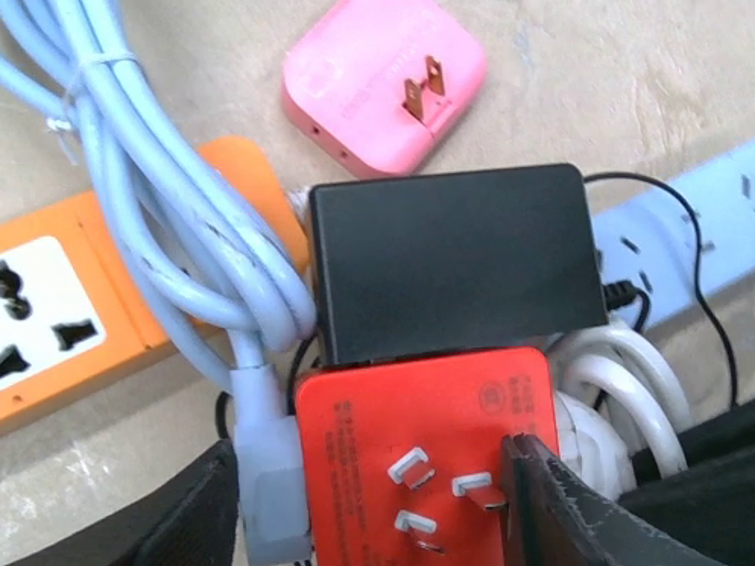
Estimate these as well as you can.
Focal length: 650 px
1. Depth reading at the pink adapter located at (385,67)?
22.4 centimeters
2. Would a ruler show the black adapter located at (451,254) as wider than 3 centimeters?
yes
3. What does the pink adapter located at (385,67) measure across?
5.7 centimeters
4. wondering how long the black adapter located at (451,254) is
7.1 centimeters
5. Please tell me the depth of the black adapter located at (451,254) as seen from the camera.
15.8 centimeters
